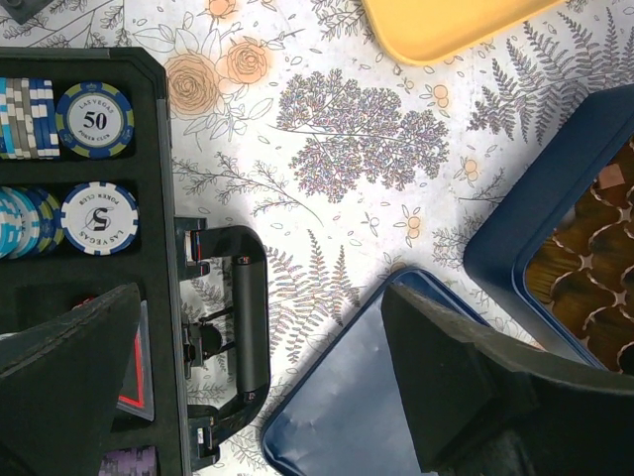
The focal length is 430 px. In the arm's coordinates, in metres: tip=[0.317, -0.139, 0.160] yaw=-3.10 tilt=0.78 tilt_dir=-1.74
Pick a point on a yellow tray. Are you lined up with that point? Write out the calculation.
Yellow tray: at (426, 29)
Where the gripper would land if it went straight down: (228, 253)
Offset right in the picture: about 0.142 m
Offset up in the picture: about 0.151 m
Picture right, in the arm's axes = (cos(yaw), sin(yaw)) = (cos(-3.10), sin(-3.10)) = (-0.999, -0.042)
Picture up, in the arm's axes = (-sin(yaw), cos(yaw)) = (0.042, -0.999)
Move = offset right * picture right + offset up * picture up = 0.142 * (-0.999, -0.042) + 0.151 * (0.042, -0.999) = (-0.136, -0.157) m
Goal = tip + move = (0.317, -0.139) + (-0.136, -0.157) = (0.181, -0.296) m
Distance to move = sqrt((-0.136)^2 + (-0.157)^2) = 0.208 m
Lined up (within 0.02 m)? 0.208 >= 0.02, so no
